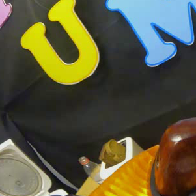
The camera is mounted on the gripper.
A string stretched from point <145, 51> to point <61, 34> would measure 0.345 metres.
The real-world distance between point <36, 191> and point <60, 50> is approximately 0.650 metres.
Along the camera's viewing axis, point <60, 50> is 0.797 metres out.
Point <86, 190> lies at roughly 0.874 metres from the camera.
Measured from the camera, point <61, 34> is 0.768 metres away.
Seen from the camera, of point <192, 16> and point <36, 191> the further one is point <36, 191>.
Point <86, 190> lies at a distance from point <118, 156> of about 0.391 metres.
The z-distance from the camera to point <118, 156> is 0.630 metres.
